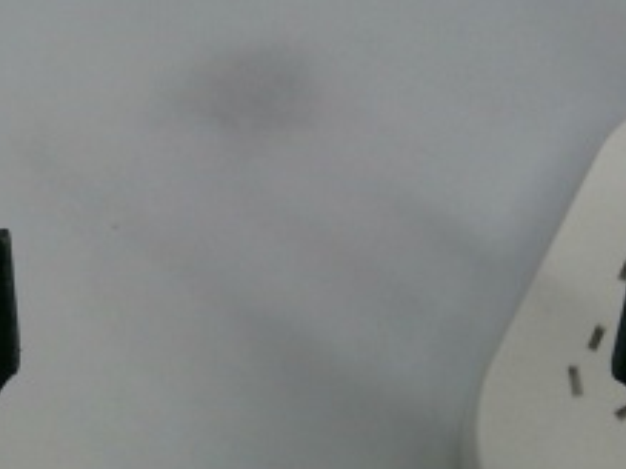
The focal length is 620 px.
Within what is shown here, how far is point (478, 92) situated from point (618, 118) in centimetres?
5.3

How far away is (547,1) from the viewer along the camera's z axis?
0.934 ft

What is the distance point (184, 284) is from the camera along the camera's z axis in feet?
0.738

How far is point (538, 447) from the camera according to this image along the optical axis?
0.164 m

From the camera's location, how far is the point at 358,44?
0.279 m

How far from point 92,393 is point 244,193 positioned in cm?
9.2

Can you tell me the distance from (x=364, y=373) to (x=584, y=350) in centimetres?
6.5

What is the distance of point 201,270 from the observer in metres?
0.227

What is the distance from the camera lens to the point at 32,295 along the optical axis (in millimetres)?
226

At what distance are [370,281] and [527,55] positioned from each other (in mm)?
125

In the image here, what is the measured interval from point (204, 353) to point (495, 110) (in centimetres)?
14.9

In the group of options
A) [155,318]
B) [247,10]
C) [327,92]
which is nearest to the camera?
[155,318]

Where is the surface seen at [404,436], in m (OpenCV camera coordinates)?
(0.027, 0.061, 0.196)

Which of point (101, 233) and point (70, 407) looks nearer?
point (70, 407)

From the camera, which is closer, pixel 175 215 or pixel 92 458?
pixel 92 458

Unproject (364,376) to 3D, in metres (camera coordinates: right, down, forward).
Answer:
(0.016, 0.045, 0.206)

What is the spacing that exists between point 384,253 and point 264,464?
0.271ft

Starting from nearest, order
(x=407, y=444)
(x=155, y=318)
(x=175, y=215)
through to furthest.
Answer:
(x=407, y=444) < (x=155, y=318) < (x=175, y=215)

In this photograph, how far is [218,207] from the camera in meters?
0.240

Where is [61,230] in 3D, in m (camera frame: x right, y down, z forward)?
(-0.101, -0.002, 0.240)

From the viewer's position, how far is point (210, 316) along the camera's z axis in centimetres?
21.8

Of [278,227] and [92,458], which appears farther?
[278,227]

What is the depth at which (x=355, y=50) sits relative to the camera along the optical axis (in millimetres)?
277
